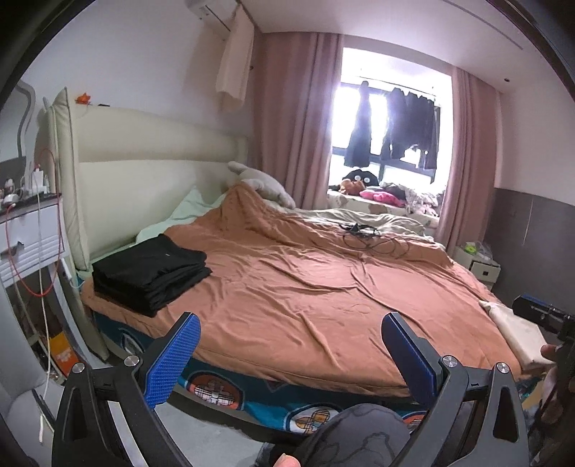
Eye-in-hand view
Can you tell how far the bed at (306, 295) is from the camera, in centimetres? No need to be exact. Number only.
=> 67
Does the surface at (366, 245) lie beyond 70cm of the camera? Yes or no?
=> yes
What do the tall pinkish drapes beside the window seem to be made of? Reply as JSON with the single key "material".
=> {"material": "fabric"}
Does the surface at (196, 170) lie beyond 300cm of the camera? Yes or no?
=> no
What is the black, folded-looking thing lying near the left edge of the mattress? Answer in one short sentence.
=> It looks like a piece of folded black cloth.
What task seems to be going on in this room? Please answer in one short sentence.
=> Someone seems to be making or tidying the bed.
